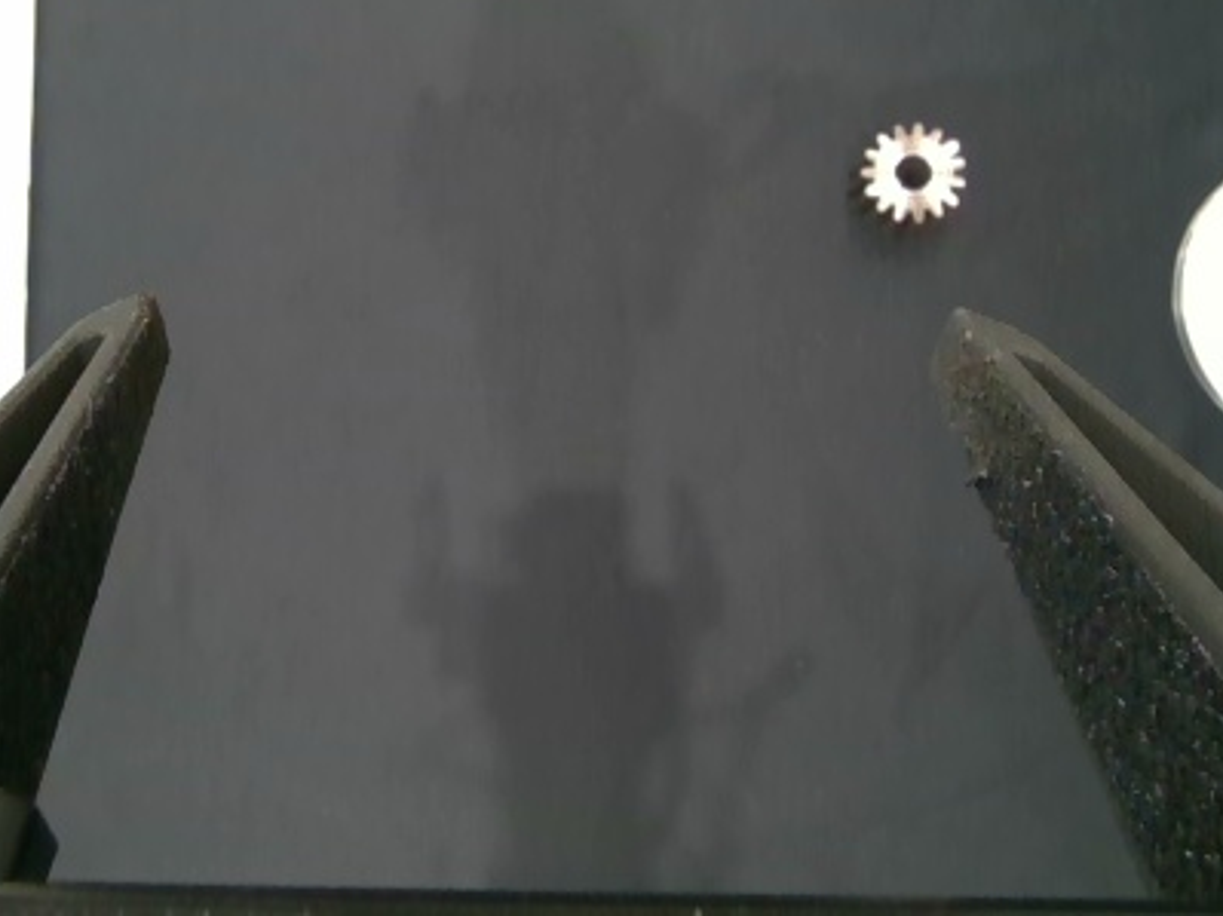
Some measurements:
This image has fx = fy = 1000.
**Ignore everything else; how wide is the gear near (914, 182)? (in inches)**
1.5

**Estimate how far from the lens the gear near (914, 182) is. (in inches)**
16.5

